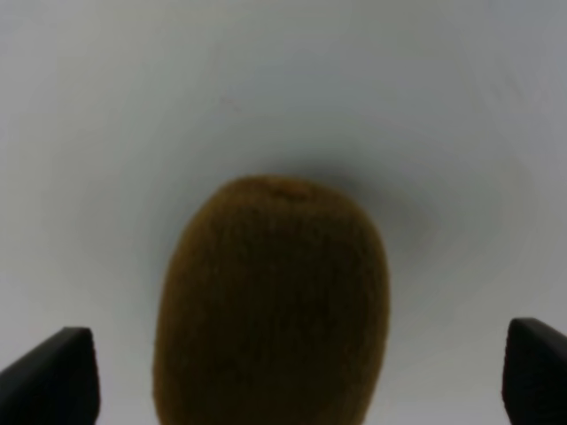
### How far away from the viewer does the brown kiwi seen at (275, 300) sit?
11.7 cm

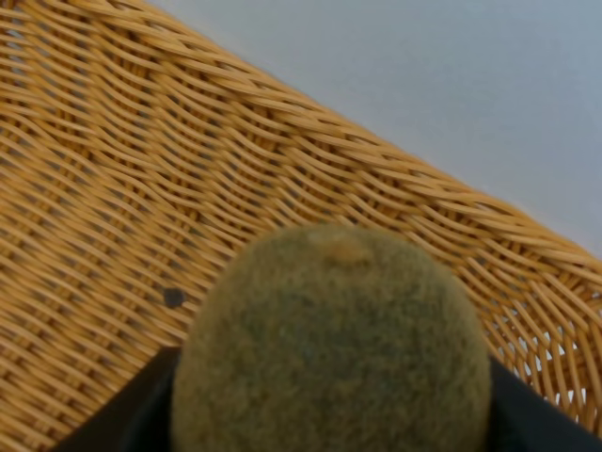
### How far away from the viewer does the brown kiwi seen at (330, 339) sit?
9.2 cm

